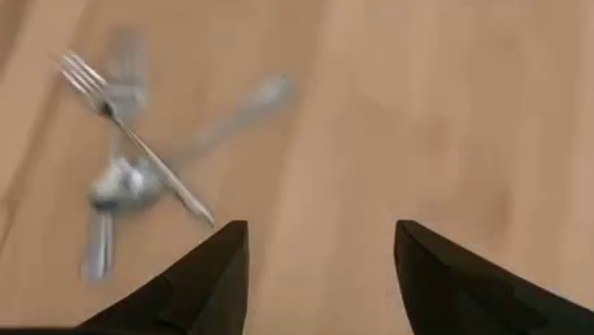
Pixel (413, 127) vs pixel (79, 289), which is nearer the lens?
1: pixel (79, 289)
2: pixel (413, 127)
1
Pixel (526, 88) vs pixel (570, 323), which is nearer the lens?
1: pixel (526, 88)
2: pixel (570, 323)
2
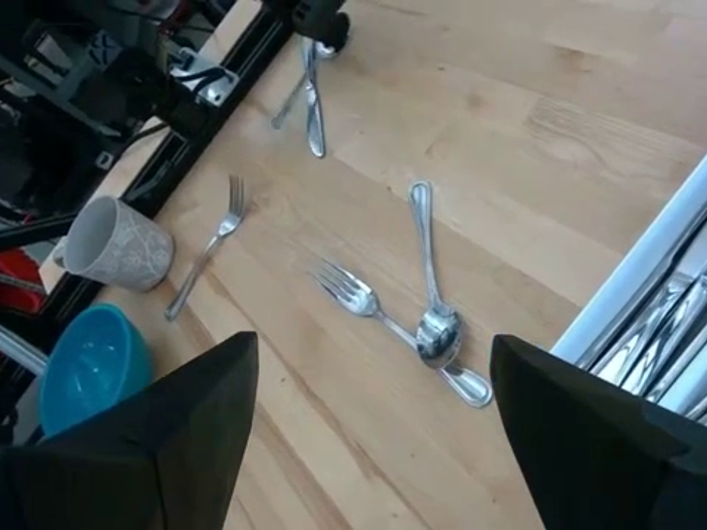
Pixel (168, 492) vs pixel (13, 280), which is nearer the lens?
1: pixel (13, 280)
2: pixel (168, 492)
2
Pixel (698, 172) vs pixel (548, 92), which is nearer the lens?
1: pixel (698, 172)
2: pixel (548, 92)
1
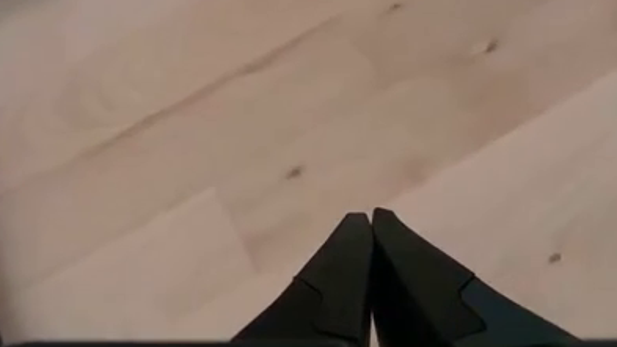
Pixel (33, 71) vs pixel (371, 236), which is nearer the lens?
1: pixel (33, 71)
2: pixel (371, 236)
2
